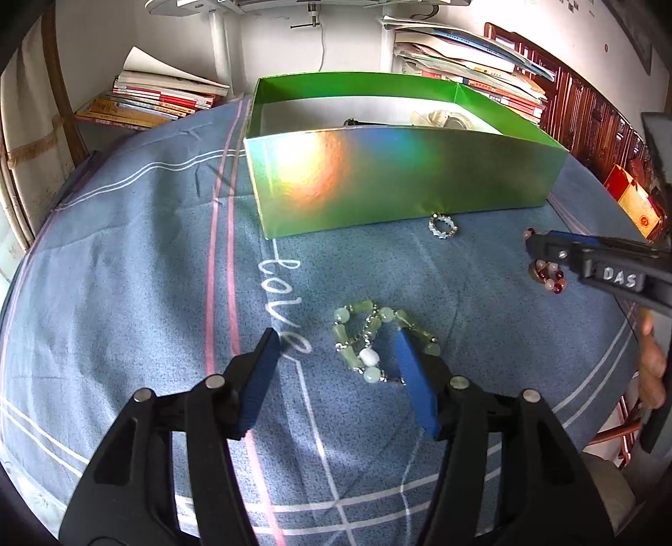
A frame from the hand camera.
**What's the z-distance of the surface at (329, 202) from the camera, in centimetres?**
Roughly 15.4 cm.

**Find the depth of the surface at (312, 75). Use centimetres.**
Its depth is about 24.0 cm.

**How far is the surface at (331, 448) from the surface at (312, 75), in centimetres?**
I'd say 33.8 cm.

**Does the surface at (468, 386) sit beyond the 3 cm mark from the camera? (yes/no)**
yes

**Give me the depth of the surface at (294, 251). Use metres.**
Close to 0.164 m.

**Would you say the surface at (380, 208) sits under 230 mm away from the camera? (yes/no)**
yes

